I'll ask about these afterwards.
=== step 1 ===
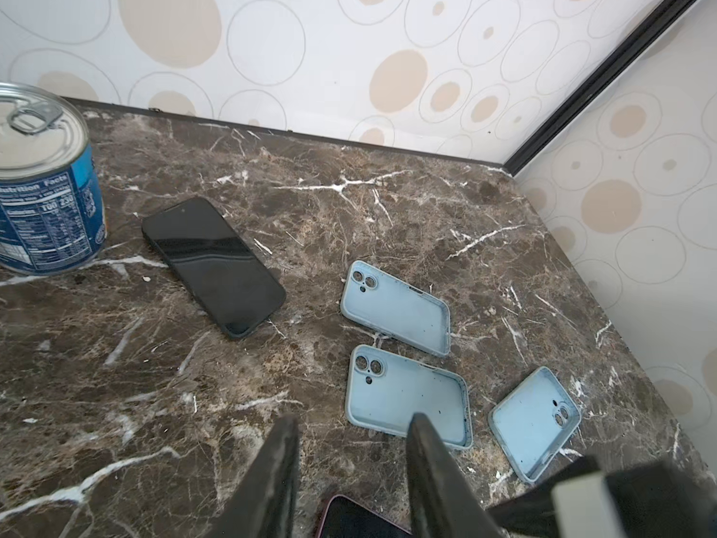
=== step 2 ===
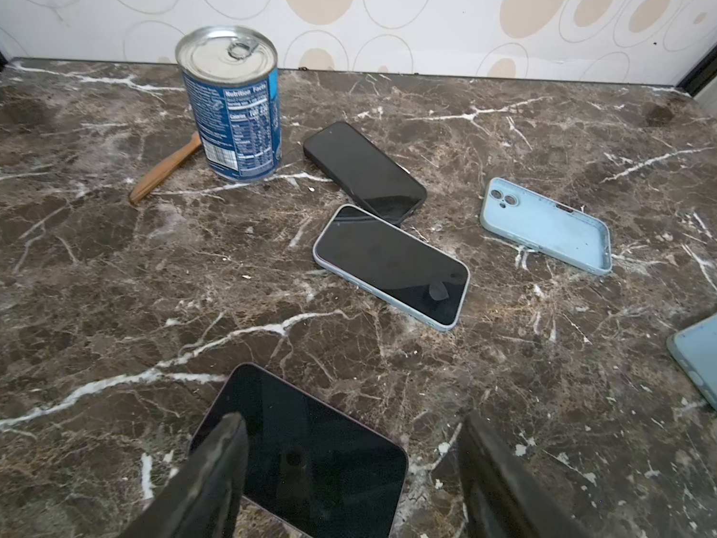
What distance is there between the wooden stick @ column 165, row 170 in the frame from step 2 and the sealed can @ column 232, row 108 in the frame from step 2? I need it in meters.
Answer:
~0.120 metres
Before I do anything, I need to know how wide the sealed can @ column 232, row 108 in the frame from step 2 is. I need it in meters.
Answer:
~0.079 metres
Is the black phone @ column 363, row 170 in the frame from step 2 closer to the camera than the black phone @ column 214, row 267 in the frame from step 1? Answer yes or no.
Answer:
No
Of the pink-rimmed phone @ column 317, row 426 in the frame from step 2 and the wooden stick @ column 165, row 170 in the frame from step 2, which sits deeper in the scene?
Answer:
The wooden stick
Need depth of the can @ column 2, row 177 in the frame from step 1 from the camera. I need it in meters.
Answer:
~0.193 metres
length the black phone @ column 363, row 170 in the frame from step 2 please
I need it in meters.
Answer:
~0.153 metres
